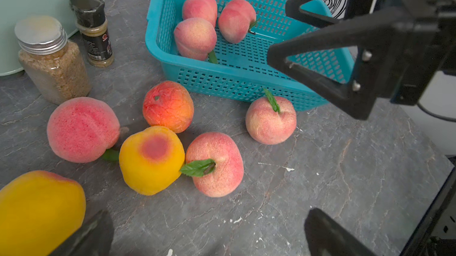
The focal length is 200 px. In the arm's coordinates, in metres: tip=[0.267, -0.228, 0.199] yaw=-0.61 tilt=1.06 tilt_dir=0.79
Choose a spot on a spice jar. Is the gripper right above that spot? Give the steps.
Spice jar: pixel (49, 56)
Spot straight below the gripper: (161, 232)
Gap right in the image ≈ -0.149 m
Gap up in the image ≈ 0.151 m
Image right, in the arm's axes = (cos(yaw), sin(yaw)) = (cos(-0.61), sin(-0.61)) = (0.820, -0.573)
Image up, in the arm's axes = (-sin(yaw), cos(yaw)) = (0.573, 0.820)
Move = gap right × image right + gap up × image up = -0.149 × (0.820, -0.573) + 0.151 × (0.573, 0.820) = (-0.036, 0.209) m
Target = tip + move = (0.267, -0.228) + (-0.036, 0.209) = (0.231, -0.019) m
Length of the move = √((-0.036)² + 0.209²) = 0.212 m
Lined up (within 0.02 m)? 0.212 ≥ 0.02, so no
